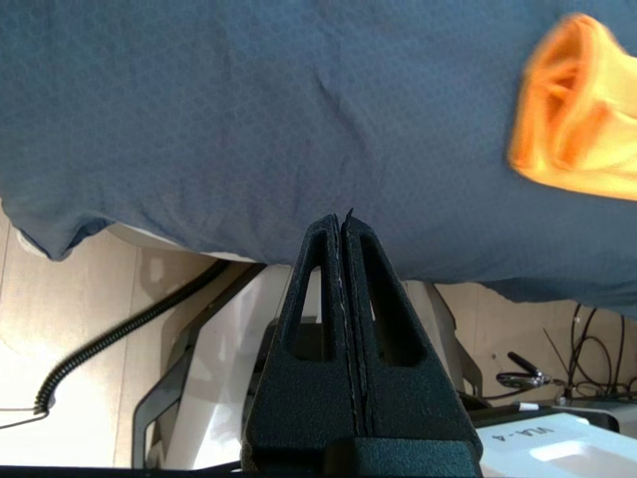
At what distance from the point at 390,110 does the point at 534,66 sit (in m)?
0.14

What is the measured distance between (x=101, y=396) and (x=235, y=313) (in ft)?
1.19

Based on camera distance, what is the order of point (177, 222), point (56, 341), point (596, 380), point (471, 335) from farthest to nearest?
point (596, 380)
point (471, 335)
point (56, 341)
point (177, 222)

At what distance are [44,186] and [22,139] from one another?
0.04 meters

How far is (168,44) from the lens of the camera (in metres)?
0.24

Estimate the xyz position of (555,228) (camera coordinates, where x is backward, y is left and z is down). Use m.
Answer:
(-0.404, -0.216, -0.010)

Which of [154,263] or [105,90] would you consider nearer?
[105,90]

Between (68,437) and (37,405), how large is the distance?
7.9cm

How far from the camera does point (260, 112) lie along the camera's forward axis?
273 millimetres

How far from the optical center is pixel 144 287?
793 mm

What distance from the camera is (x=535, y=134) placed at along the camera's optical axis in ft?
1.14

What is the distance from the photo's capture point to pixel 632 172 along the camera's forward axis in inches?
15.59

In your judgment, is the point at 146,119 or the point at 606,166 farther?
the point at 606,166

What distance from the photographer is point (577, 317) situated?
1.23 m

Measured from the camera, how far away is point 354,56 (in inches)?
11.52

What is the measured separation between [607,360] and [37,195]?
1.48 m

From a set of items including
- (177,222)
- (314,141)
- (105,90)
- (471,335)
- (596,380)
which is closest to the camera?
(105,90)

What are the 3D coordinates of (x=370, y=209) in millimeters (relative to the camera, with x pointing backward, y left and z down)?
(-337, -39, -23)

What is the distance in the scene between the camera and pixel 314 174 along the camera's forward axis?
30.3 centimetres

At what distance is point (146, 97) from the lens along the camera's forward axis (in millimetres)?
248

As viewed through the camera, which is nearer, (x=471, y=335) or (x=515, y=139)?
(x=515, y=139)

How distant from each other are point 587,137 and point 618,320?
1192 millimetres

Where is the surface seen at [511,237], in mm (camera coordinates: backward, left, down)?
(-398, -174, -2)
